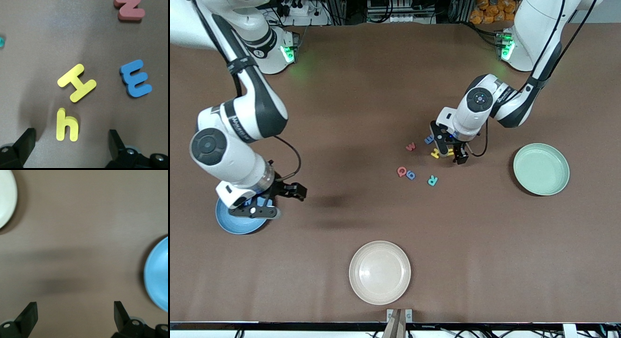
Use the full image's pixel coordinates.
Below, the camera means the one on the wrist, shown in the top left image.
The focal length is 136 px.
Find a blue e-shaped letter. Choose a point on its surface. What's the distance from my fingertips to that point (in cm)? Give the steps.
Where the fingertips would meet: at (72, 136), depth: about 16.4 cm
Blue e-shaped letter: at (136, 83), depth: about 14.1 cm
Forward = object depth - fingertip depth = 14.1 - 16.4 = -2.3 cm
Right of the fingertips: about 6.8 cm
Down from the fingertips: about -6.5 cm
Distance = sqrt(forward^2 + right^2 + down^2) = sqrt((-2.3)^2 + 6.8^2 + (-6.5)^2) = 9.7 cm
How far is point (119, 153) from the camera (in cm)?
11.3
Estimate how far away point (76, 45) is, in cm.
14.4
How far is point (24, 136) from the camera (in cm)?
13.0
